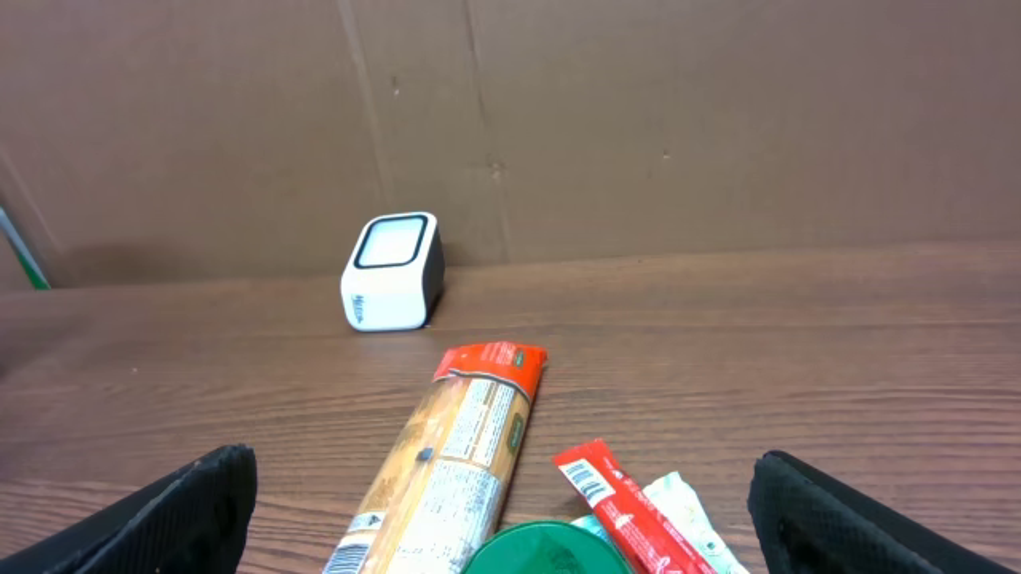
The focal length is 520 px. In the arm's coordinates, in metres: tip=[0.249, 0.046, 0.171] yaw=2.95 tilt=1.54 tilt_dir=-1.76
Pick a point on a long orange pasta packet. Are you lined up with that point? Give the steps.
Long orange pasta packet: pixel (455, 455)
Spot straight below the gripper: below the picture
Error right in the picture ≈ -0.054 m
Error up in the picture ≈ 0.164 m
Picture right, in the arm's axes = (cos(yaw), sin(yaw)) = (cos(2.95), sin(2.95)) = (-0.982, 0.190)
Picture up, in the arm's axes = (-sin(yaw), cos(yaw)) = (-0.190, -0.982)
Move = error right × picture right + error up × picture up = -0.054 × (-0.982, 0.190) + 0.164 × (-0.190, -0.982) = (0.022, -0.171) m
Goal = tip + move = (0.249, 0.046) + (0.022, -0.171) = (0.271, -0.125) m
Distance to move = √(0.022² + (-0.171)²) = 0.172 m
Lined up (within 0.02 m)? 0.172 ≥ 0.02, so no
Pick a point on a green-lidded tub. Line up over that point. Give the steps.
Green-lidded tub: pixel (543, 549)
Spot straight below the gripper: below the picture
Error right in the picture ≈ -0.001 m
Error up in the picture ≈ 0.060 m
Picture right, in the arm's axes = (cos(yaw), sin(yaw)) = (cos(2.95), sin(2.95)) = (-0.982, 0.190)
Picture up, in the arm's axes = (-sin(yaw), cos(yaw)) = (-0.190, -0.982)
Move = error right × picture right + error up × picture up = -0.001 × (-0.982, 0.190) + 0.060 × (-0.190, -0.982) = (-0.010, -0.059) m
Goal = tip + move = (0.249, 0.046) + (-0.010, -0.059) = (0.239, -0.013) m
Distance to move = √((-0.010)² + (-0.059)²) = 0.060 m
Already lined up (within 0.02 m)? 0.060 ≥ 0.02, so no
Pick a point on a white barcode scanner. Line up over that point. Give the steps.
White barcode scanner: pixel (391, 271)
Spot straight below the gripper: below the picture
Error right in the picture ≈ -0.138 m
Error up in the picture ≈ 0.404 m
Picture right, in the arm's axes = (cos(yaw), sin(yaw)) = (cos(2.95), sin(2.95)) = (-0.982, 0.190)
Picture up, in the arm's axes = (-sin(yaw), cos(yaw)) = (-0.190, -0.982)
Move = error right × picture right + error up × picture up = -0.138 × (-0.982, 0.190) + 0.404 × (-0.190, -0.982) = (0.059, -0.423) m
Goal = tip + move = (0.249, 0.046) + (0.059, -0.423) = (0.308, -0.377) m
Distance to move = √(0.059² + (-0.423)²) = 0.427 m
Already lined up (within 0.02 m)? 0.427 ≥ 0.02, so no
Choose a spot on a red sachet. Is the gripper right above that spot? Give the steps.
Red sachet: pixel (630, 509)
Spot straight below the gripper: below the picture
Error right in the picture ≈ 0.040 m
Error up in the picture ≈ 0.109 m
Picture right, in the arm's axes = (cos(yaw), sin(yaw)) = (cos(2.95), sin(2.95)) = (-0.982, 0.190)
Picture up, in the arm's axes = (-sin(yaw), cos(yaw)) = (-0.190, -0.982)
Move = error right × picture right + error up × picture up = 0.040 × (-0.982, 0.190) + 0.109 × (-0.190, -0.982) = (-0.060, -0.099) m
Goal = tip + move = (0.249, 0.046) + (-0.060, -0.099) = (0.189, -0.053) m
Distance to move = √((-0.060)² + (-0.099)²) = 0.116 m
Lined up (within 0.02 m)? 0.116 ≥ 0.02, so no
